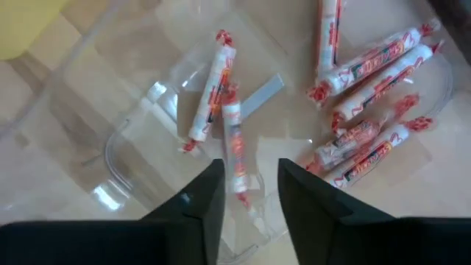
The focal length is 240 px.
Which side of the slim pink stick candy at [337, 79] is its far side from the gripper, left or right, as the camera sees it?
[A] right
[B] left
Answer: A
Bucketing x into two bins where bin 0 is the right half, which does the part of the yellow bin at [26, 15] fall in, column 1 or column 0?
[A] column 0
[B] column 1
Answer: B
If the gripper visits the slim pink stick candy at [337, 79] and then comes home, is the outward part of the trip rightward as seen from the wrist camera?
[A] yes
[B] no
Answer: A
